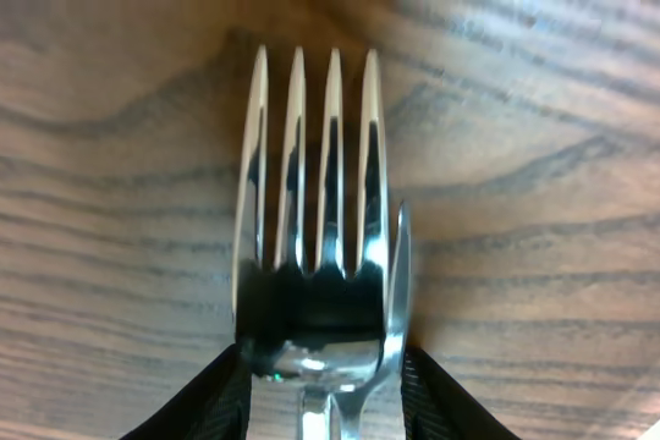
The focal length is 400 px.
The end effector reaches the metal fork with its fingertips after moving 0.0 centimeters left, 1.7 centimeters up and 1.4 centimeters back.
